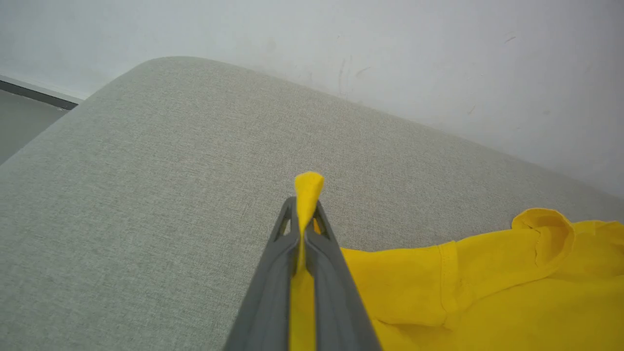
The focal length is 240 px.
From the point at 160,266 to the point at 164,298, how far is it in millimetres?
21

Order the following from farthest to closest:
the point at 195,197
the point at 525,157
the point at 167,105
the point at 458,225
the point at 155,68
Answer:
the point at 525,157 → the point at 155,68 → the point at 167,105 → the point at 458,225 → the point at 195,197

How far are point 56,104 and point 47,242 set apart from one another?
873mm

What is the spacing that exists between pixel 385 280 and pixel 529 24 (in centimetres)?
44.0

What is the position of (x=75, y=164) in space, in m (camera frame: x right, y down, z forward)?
(-0.205, -0.006, 0.202)

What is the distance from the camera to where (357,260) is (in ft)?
0.545

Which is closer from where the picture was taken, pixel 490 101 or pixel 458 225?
pixel 458 225

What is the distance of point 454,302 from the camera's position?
16.4 cm

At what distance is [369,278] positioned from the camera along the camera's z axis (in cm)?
16.1

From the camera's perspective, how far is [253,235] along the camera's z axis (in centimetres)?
18.4

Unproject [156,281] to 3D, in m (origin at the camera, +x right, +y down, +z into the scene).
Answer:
(-0.101, 0.073, 0.155)

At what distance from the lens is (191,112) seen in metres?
0.267

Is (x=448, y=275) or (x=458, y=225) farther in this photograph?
(x=458, y=225)

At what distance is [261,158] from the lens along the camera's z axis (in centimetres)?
23.7

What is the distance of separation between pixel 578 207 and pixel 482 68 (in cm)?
25.3

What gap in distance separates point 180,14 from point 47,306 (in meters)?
0.492

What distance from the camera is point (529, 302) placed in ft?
0.586

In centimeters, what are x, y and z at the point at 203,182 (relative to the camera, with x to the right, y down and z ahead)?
(-9.2, 1.1, 20.6)

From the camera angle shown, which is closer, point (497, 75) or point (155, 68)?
point (155, 68)

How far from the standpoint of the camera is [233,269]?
0.548ft

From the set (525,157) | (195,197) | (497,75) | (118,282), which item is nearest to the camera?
(118,282)

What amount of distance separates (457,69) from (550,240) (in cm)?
31.5

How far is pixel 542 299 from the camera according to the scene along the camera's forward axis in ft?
0.593
